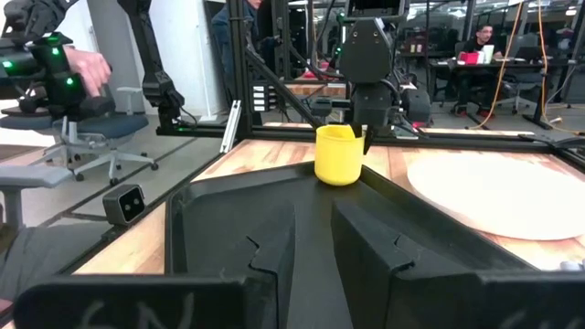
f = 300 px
Operator: If I crop the image to keep only what lies left of the gripper, will the yellow mug still be in the crop?
Robot: no
Operator: Viewing the camera frame correctly, on which side of the gripper is the yellow mug, left or right?
Robot: right
